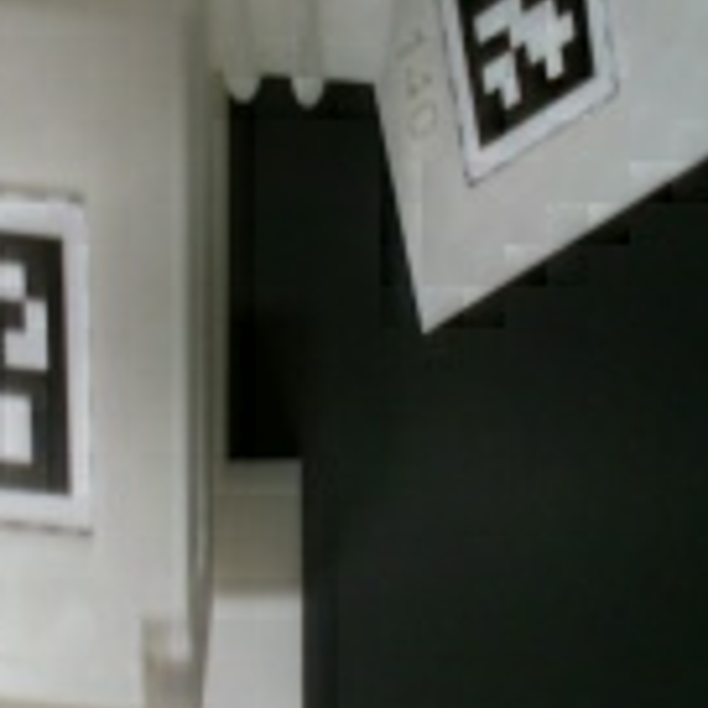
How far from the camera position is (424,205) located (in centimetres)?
14.5

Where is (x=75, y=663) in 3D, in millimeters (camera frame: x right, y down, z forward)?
(-37, 23, 108)

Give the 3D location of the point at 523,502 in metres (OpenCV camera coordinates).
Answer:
(0.035, 0.017, 0.172)

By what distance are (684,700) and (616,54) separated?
89 millimetres

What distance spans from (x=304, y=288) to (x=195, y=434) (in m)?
0.057

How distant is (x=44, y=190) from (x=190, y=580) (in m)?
0.034

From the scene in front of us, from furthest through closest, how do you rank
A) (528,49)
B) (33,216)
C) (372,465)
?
(372,465) → (528,49) → (33,216)

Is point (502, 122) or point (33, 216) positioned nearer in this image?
point (33, 216)

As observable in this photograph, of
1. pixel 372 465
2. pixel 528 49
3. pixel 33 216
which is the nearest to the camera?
pixel 33 216

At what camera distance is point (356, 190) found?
0.511 ft

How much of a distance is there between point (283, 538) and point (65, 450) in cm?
5.4

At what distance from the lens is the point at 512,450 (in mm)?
170

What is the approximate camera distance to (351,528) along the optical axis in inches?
6.73

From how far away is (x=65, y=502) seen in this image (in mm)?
103

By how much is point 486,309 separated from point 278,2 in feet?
0.222

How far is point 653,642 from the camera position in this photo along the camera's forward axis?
0.182 m

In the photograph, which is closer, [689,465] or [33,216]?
[33,216]

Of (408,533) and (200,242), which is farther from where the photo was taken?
(408,533)

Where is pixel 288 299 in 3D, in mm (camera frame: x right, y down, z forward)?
(-13, -6, 159)

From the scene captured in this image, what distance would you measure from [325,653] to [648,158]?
0.280 feet

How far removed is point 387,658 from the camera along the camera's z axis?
0.179 metres

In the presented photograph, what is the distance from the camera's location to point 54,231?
0.312ft

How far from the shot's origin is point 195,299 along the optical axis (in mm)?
101
